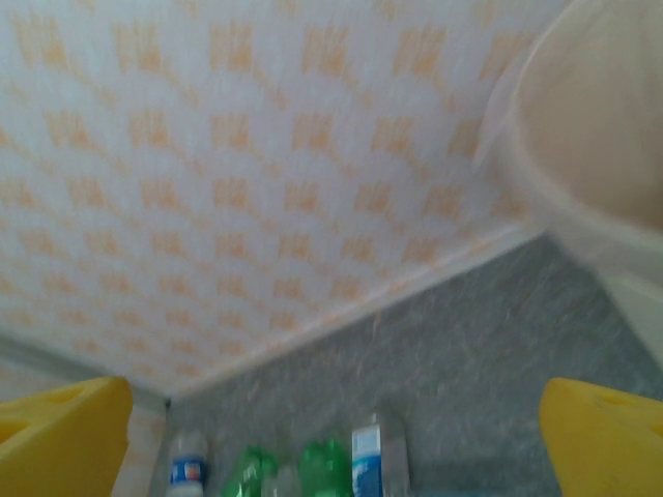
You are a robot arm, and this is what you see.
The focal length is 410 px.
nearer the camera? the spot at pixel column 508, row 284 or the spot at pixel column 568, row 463 The spot at pixel column 568, row 463.
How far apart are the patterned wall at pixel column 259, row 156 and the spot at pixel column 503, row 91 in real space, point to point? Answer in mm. 310 millimetres.
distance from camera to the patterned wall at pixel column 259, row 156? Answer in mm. 492 millimetres.
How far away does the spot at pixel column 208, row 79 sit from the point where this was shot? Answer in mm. 425 millimetres.
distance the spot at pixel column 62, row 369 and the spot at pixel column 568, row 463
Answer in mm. 940 millimetres.
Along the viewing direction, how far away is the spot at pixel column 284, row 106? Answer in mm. 447 millimetres.
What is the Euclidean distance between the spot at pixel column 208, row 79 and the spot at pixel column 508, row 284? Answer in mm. 432 millimetres.
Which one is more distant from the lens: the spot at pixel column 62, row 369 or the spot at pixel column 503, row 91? The spot at pixel column 62, row 369.
